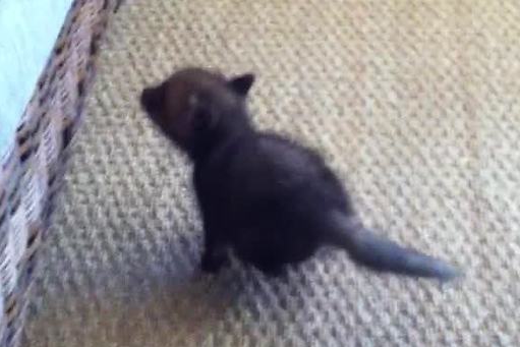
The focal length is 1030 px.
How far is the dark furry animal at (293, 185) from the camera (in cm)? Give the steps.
Edge pixels: (142, 90), (456, 275)
Real size ≈ 40.0 cm
Size in the image = √((456 - 142)² + (275 - 90)²) = 364 px
Depth = focal length · real size / size in the image = 1030 · 40.0 / 364 = 113.2 cm
